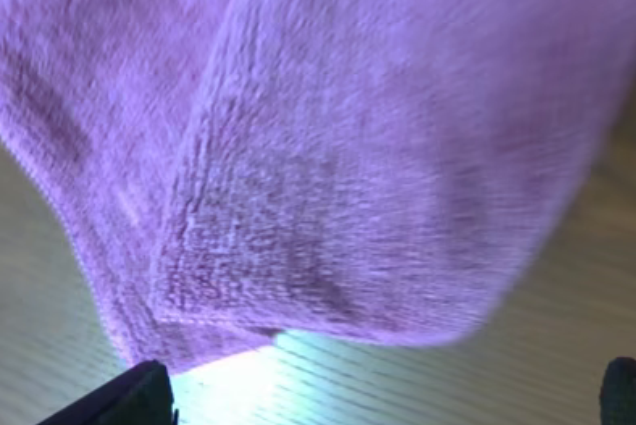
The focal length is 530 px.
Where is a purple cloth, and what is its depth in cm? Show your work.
Location: (304, 99)
Opposite edges: (7, 145), (598, 145)
Size in pixels = 598 − 7 = 591 px
Actual size ≈ 23.0 cm
Depth = focal length × actual size / size in pixels = 530 × 23.0 / 591 = 20.6 cm
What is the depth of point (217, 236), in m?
0.201
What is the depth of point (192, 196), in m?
0.202
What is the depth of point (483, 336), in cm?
19.3
